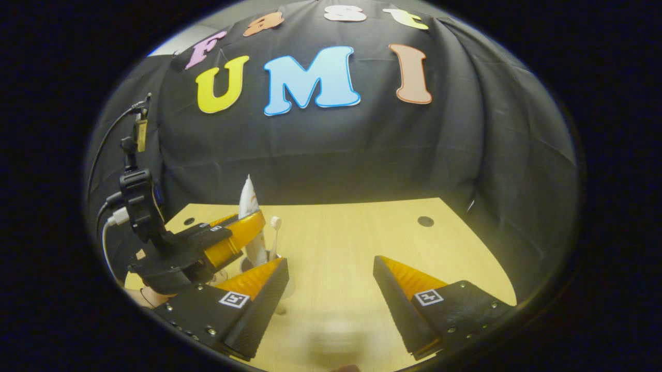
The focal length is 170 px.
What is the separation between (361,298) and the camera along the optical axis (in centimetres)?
24.7

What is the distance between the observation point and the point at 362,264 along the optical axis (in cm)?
33.0

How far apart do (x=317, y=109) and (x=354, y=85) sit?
168 millimetres

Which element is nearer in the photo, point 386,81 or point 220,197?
point 386,81

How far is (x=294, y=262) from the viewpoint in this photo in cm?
34.0

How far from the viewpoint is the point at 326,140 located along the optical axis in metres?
0.561

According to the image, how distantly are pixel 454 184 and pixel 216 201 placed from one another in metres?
1.152

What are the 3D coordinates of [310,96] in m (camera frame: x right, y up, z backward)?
(-0.078, 0.380, -0.502)

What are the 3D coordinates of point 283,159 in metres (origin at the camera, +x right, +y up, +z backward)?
(-0.183, 0.132, -0.602)

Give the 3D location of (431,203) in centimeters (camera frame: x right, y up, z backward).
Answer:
(36.4, -5.5, -52.8)

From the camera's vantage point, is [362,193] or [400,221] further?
[362,193]

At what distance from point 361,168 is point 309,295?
0.490 metres

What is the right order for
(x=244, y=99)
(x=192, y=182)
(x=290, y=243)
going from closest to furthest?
(x=290, y=243), (x=244, y=99), (x=192, y=182)

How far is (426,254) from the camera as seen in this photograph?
0.325 meters

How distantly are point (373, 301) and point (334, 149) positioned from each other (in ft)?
1.730

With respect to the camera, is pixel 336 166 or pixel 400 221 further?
pixel 336 166

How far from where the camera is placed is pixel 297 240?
41.3cm

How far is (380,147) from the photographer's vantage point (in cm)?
55.6

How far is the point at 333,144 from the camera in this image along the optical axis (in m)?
0.565

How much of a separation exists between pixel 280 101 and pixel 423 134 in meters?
0.556

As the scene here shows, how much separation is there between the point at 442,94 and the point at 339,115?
0.452m

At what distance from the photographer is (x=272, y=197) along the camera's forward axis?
0.667 metres

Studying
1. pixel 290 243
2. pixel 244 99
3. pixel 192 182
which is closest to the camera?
pixel 290 243
